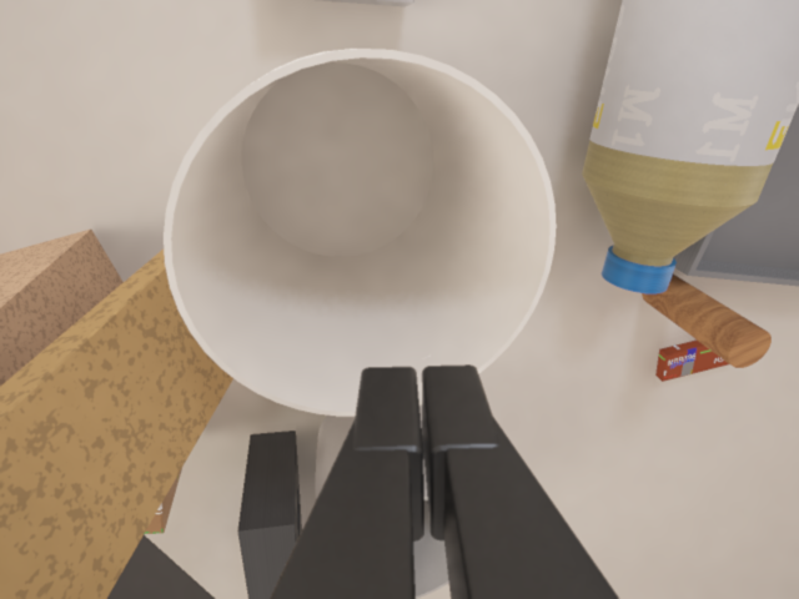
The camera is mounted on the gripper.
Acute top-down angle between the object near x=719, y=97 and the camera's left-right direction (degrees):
87
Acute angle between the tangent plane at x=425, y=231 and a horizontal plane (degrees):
87
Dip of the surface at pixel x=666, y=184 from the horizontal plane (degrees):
40
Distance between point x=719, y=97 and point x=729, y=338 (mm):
117
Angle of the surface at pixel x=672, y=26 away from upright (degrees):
27
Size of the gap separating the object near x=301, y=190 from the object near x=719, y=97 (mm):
59
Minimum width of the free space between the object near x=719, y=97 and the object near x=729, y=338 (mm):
30
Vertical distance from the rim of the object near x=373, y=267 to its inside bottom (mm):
108
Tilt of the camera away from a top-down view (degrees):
30
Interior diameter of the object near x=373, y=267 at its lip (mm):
92
